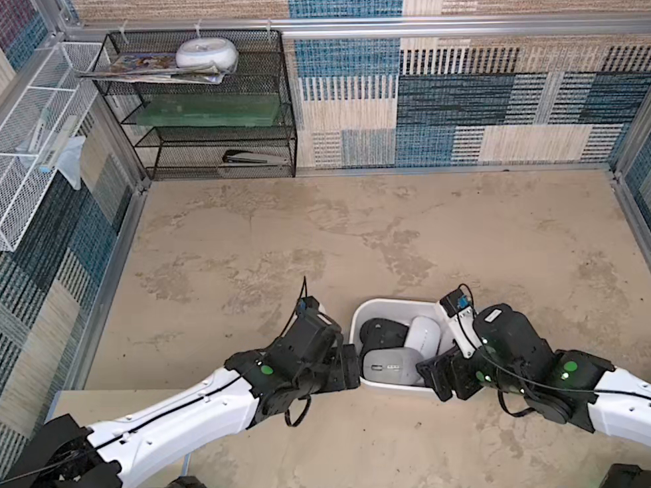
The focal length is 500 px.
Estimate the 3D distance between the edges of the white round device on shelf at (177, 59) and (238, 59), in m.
0.107
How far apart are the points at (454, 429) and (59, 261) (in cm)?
78.2
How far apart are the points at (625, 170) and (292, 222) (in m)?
0.828
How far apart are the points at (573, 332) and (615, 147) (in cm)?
51.8
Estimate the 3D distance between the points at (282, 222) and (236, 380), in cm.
60.8
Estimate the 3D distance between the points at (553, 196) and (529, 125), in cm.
17.7
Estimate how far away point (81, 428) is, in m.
0.454
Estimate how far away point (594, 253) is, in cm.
107.3
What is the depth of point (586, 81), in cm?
109.7
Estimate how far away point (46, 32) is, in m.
0.926
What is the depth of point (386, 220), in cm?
113.6
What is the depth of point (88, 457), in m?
0.448
